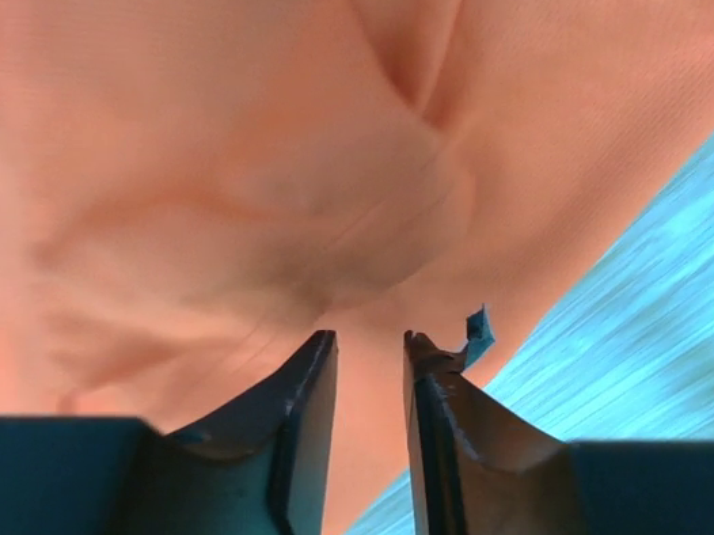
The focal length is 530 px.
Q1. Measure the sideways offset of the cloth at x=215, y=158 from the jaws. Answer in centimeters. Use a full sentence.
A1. The off-center distance of the cloth at x=215, y=158 from the gripper centerline is 4.2 centimetres to the left.

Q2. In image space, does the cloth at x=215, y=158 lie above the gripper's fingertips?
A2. Yes.

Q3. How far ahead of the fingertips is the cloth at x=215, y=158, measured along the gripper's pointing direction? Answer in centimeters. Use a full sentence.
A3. Along the gripper's pointing direction, the cloth at x=215, y=158 lies ahead of the fingertips by 3.7 centimetres.

